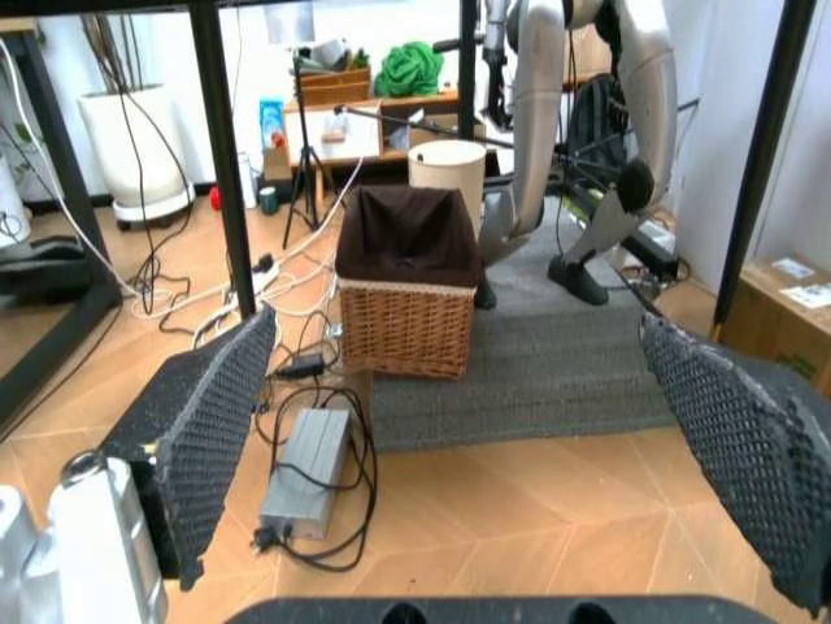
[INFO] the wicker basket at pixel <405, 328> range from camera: 95.9 cm
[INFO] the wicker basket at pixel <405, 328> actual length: 28.5 cm
